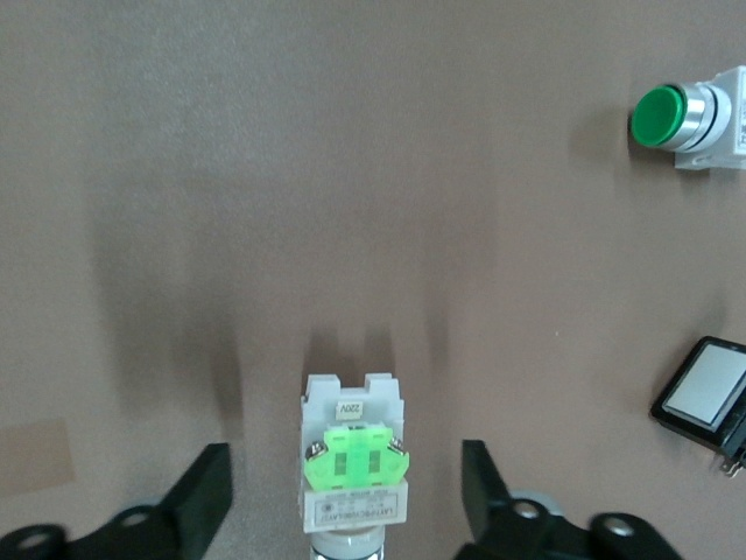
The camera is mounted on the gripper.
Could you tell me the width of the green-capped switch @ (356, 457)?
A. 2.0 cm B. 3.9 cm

A

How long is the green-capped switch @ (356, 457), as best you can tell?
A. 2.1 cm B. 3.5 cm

B

